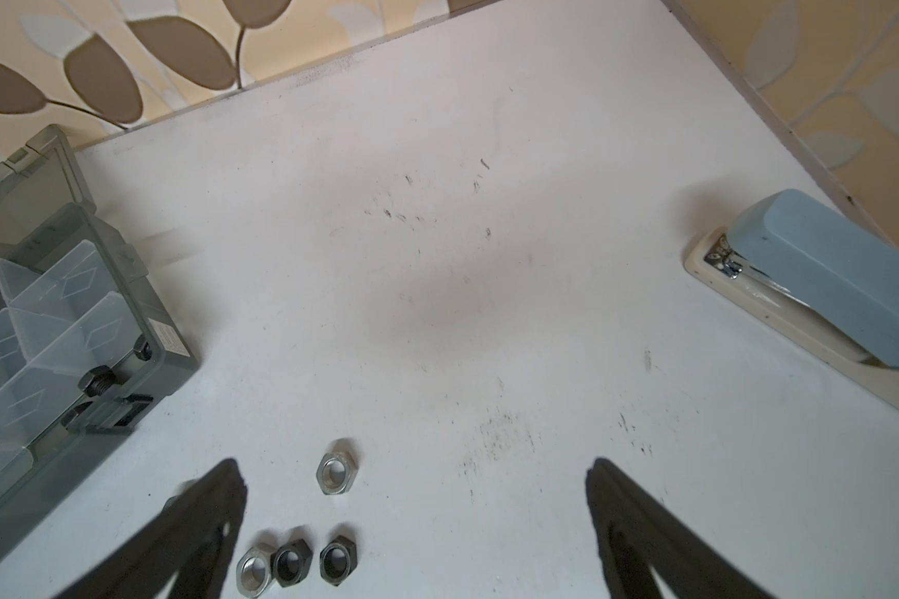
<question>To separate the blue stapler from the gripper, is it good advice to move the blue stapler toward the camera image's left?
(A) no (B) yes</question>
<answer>(A)</answer>
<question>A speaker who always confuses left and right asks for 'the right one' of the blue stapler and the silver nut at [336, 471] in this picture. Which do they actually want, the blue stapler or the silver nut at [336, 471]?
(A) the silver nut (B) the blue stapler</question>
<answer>(A)</answer>
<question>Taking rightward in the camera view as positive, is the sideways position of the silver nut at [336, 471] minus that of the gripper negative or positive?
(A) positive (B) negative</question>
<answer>(B)</answer>
